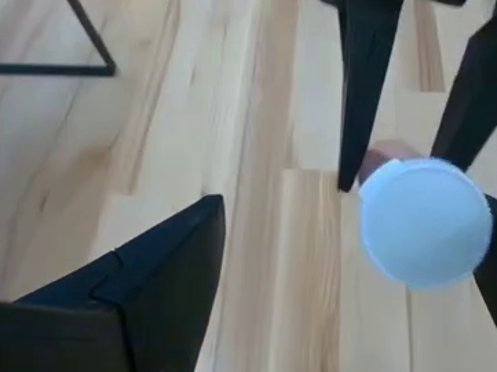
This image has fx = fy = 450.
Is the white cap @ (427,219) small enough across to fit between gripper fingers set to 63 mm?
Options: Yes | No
Yes
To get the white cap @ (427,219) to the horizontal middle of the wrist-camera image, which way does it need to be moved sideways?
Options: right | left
left
